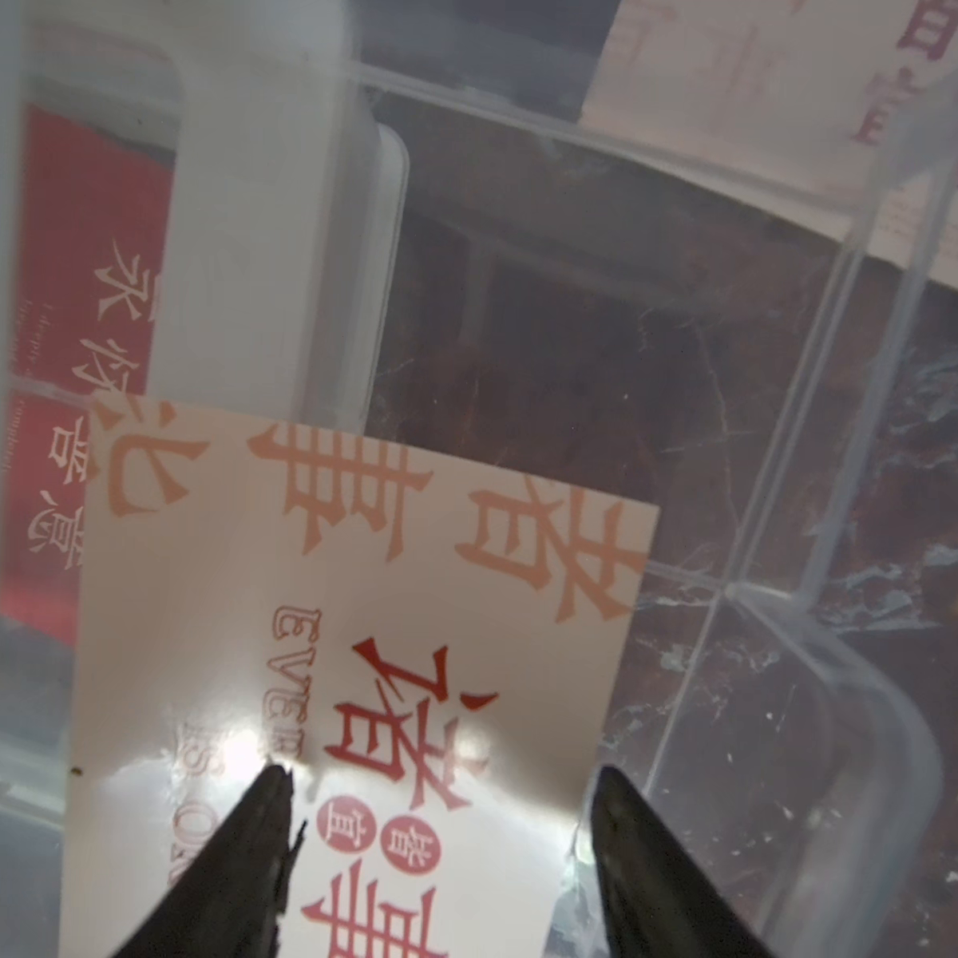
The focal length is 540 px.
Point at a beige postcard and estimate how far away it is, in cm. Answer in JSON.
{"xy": [351, 580], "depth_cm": 9.6}
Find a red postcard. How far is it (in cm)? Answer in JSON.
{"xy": [85, 348], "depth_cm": 17.1}
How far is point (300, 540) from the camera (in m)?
0.096
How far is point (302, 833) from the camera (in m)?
0.106
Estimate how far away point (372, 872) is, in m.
0.106
